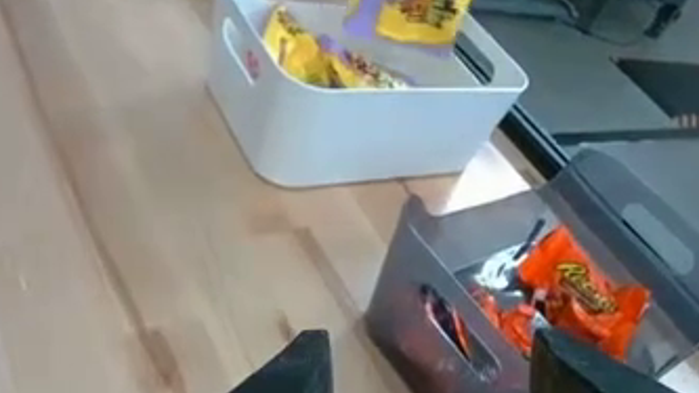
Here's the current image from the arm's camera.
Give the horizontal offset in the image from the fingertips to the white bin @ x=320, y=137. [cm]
Left: 4.9 cm.
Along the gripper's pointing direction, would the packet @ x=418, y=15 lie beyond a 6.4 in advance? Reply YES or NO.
YES.
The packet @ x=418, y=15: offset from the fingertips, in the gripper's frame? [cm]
Right: 1.2 cm, up: 4.1 cm, forward: 39.7 cm.
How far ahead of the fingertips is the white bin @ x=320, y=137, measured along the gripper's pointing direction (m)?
Approximately 0.306 m.
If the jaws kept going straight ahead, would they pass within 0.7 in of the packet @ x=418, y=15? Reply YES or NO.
NO.
